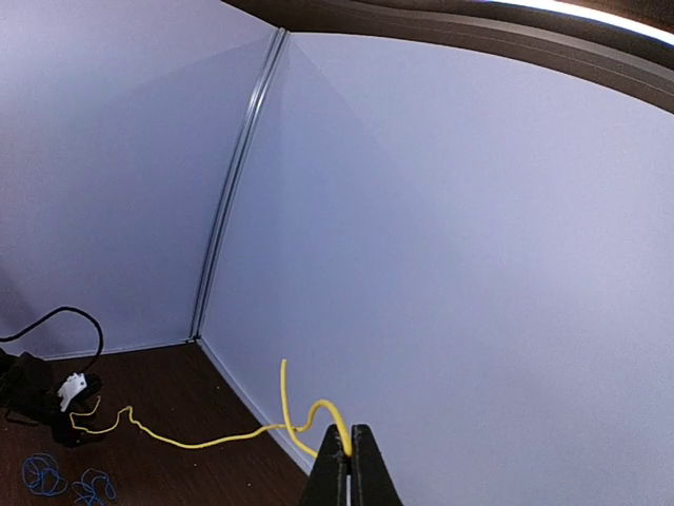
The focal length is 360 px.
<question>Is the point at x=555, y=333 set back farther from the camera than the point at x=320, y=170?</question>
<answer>Nope.</answer>
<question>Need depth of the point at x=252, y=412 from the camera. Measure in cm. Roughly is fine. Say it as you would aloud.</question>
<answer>Eighty-five centimetres.</answer>
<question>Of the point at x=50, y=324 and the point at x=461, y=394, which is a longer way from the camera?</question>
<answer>The point at x=50, y=324.</answer>
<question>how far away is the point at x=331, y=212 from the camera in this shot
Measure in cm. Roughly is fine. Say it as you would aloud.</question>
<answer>Seventy-two centimetres.</answer>
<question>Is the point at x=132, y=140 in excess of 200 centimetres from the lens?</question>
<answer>Nope.</answer>
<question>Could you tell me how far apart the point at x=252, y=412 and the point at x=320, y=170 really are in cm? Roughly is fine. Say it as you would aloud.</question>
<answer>Sixty-three centimetres.</answer>
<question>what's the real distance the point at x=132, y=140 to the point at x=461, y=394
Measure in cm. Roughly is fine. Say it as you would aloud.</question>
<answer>Eighty-four centimetres.</answer>
